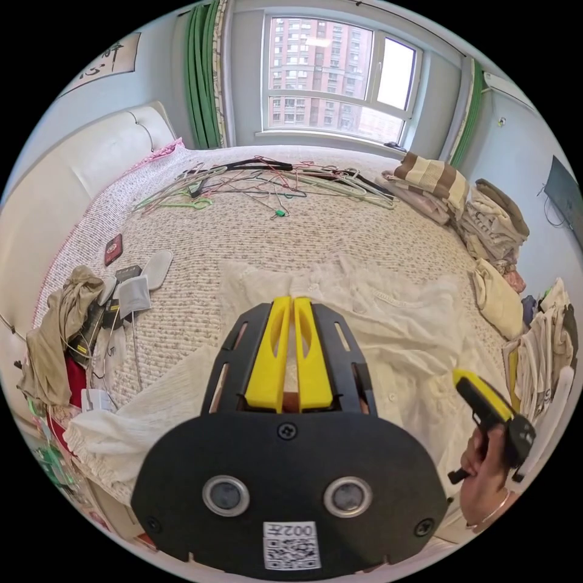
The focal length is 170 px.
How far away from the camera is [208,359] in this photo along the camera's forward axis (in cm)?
24.0

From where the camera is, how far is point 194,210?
465 millimetres

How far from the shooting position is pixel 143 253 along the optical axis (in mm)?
358

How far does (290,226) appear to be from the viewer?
42.6 cm

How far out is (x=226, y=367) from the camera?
72 mm

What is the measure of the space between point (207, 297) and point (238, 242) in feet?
0.515

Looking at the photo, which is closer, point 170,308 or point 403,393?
point 403,393

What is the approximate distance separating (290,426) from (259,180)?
73.2cm

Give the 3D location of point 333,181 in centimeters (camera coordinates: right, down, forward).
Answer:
(15.3, -45.0, 56.9)

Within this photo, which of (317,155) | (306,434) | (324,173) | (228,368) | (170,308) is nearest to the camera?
(306,434)

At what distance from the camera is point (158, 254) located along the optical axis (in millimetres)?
354

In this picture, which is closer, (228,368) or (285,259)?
(228,368)

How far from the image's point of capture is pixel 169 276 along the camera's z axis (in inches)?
13.01

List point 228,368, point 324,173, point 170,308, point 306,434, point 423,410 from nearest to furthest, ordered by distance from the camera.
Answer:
point 306,434 → point 228,368 → point 423,410 → point 170,308 → point 324,173

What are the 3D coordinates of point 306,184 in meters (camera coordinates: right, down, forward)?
(0.047, -0.425, 0.566)

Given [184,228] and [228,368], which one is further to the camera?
[184,228]

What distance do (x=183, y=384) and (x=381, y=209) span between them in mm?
700

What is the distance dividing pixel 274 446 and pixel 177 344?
286 mm

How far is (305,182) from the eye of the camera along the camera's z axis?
57.1 cm

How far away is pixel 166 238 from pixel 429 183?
89.7 cm

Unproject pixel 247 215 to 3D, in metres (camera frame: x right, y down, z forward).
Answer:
(-0.133, -0.232, 0.444)

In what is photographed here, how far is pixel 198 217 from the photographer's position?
1.455 ft

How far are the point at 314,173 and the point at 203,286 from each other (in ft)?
2.026
